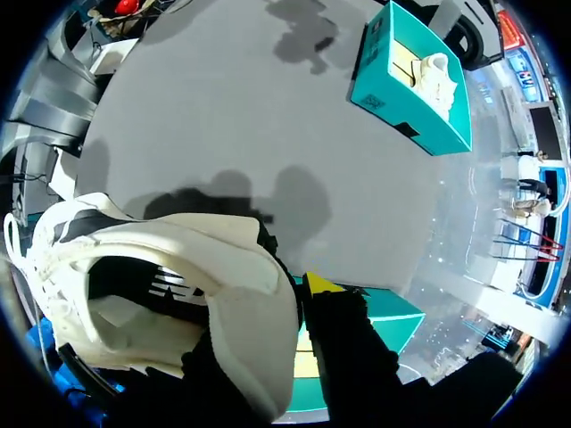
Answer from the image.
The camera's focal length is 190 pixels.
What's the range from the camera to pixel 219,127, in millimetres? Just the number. 318
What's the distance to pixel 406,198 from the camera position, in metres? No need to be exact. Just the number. 0.41
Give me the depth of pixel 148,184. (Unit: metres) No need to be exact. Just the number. 0.30
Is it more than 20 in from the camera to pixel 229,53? no
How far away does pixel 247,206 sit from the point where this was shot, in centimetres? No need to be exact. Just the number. 34
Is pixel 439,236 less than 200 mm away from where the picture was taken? no
